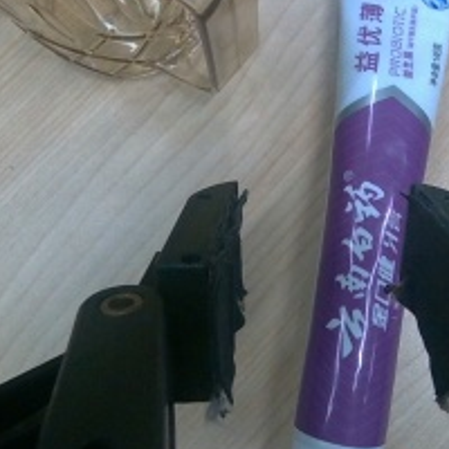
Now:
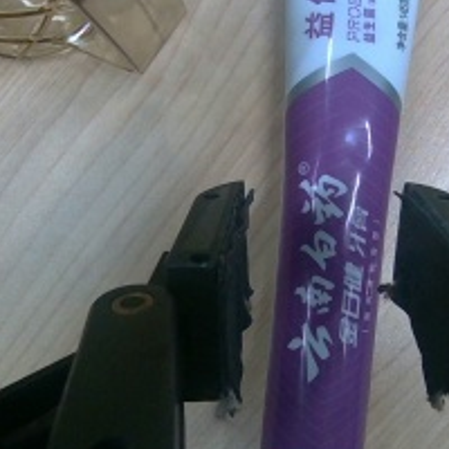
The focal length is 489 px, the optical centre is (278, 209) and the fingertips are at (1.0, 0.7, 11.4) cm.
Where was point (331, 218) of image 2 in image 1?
[369, 218]
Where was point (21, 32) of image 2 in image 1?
[125, 53]
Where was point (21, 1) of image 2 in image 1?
[131, 27]
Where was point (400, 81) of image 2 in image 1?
[432, 111]
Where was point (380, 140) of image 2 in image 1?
[413, 157]
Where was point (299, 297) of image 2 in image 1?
[339, 283]
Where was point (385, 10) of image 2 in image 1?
[421, 53]
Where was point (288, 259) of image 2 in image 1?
[330, 250]
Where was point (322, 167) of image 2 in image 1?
[364, 175]
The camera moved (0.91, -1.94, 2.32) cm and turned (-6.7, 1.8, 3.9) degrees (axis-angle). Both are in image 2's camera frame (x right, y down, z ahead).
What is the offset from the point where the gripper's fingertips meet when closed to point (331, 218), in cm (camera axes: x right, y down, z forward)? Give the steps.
Match in image 1: (369, 218)
Lens distortion: small
With the camera's turn undone = (369, 218) rotated by (6.7, -1.8, -3.9) degrees = (352, 155)
Shift in y = 155 - 218 = -63 px
Pixels from centre = 155 - 209 = -54 px
Depth = (focal length * move down - pixels from centre * move ahead) / shift = (489 * (-1.94) - (-54) * 2.32) / (-63) = (-948.66 - (-125.28)) / (-63) = -823.38 / (-63) = 13.1 cm
Right of the camera = (x - centre x) * depth / focal length = (331 - 278) * 13.1 / 489 = 1.4 cm
Down from the camera = (y - centre y) * depth / focal length = (218 - 209) * 13.1 / 489 = 0.2 cm
Offset = (right, down, depth) - fingertips = (1.4, 0.2, 13.1) - (1.0, 0.7, 11.4) = (0.4, -0.5, 1.7) cm
Between the fingers? no
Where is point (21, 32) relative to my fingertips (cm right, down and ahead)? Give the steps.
Match in image 1: (125, 53)
Lens distortion: small
With the camera's turn undone = (125, 53) rotated by (6.7, -1.8, -3.9) degrees = (88, -3)
Shift in x = 88 - 21 = 67 px
Pixels from centre = 88 - 278 = -190 px
Depth = (focal length * move right - pixels from centre * move ahead) / shift = (489 * 0.91 - (-190) * 2.32) / 67 = (444.99 - (-440.8)) / 67 = 885.79 / 67 = 13.2 cm
Right of the camera = (x - centre x) * depth / focal length = (21 - 278) * 13.2 / 489 = -6.9 cm
Down from the camera = (y - centre y) * depth / focal length = (32 - 209) * 13.2 / 489 = -4.8 cm
Offset = (right, down, depth) - fingertips = (-6.9, -4.8, 13.2) - (1.0, 0.7, 11.4) = (-7.9, -5.5, 1.8) cm
Between the fingers? no
